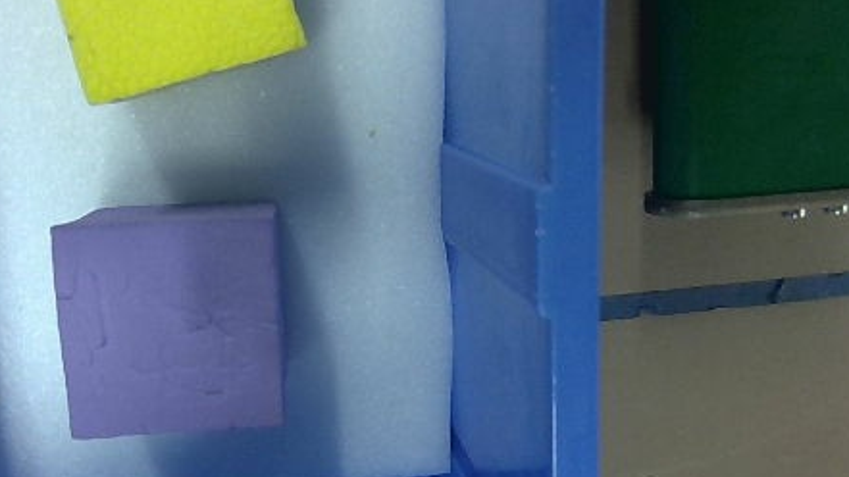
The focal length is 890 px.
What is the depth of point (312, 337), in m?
0.309
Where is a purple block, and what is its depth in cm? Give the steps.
Location: (168, 293)
Edges: (60, 325), (279, 314)
Apparent size = √((279 − 60)² + (325 − 314)²) = 219 px
Real size ≈ 6.0 cm
Distance = focal length × real size ÷ apparent size = 890 × 6.0 ÷ 219 = 24.4 cm
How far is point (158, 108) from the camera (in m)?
0.291
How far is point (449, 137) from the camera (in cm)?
29.2
